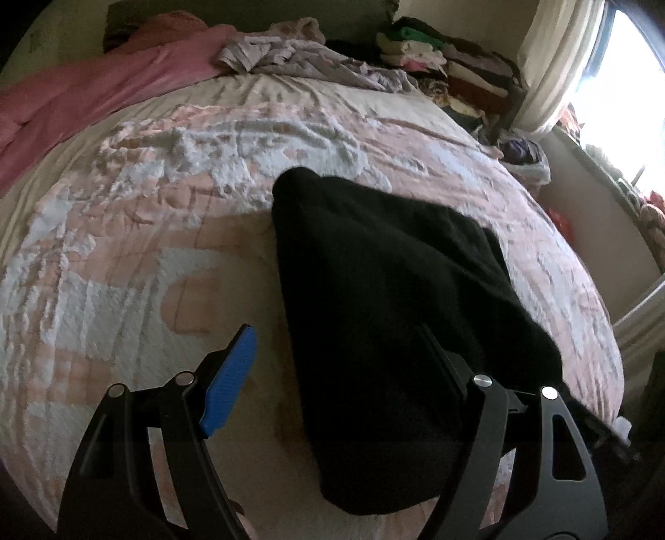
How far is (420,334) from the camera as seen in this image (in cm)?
10.0

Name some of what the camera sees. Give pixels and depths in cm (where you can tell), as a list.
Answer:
- crumpled lilac garment (291, 58): 65.9 cm
- pink blanket (84, 95)
- small black garment (387, 315): 12.6 cm

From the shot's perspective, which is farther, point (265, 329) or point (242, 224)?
point (242, 224)

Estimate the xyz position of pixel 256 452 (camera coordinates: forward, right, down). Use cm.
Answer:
(11.8, -4.5, 11.2)

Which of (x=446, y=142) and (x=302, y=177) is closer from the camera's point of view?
(x=302, y=177)

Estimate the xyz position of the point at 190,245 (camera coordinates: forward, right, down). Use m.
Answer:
(0.197, -0.121, -0.017)

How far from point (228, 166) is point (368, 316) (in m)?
0.228

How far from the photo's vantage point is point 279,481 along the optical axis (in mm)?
108

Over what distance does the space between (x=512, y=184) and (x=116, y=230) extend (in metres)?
0.705

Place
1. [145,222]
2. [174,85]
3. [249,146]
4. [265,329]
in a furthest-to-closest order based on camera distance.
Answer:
[174,85] → [249,146] → [145,222] → [265,329]

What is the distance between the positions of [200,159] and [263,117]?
16.4cm

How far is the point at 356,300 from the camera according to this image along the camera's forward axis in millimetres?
130

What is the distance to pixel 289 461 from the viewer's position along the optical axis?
118 mm

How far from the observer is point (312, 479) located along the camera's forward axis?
0.370ft

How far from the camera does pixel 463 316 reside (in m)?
0.134

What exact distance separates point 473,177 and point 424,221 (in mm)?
328

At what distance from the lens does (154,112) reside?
1.244 feet

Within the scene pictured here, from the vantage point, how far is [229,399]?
7.5 cm
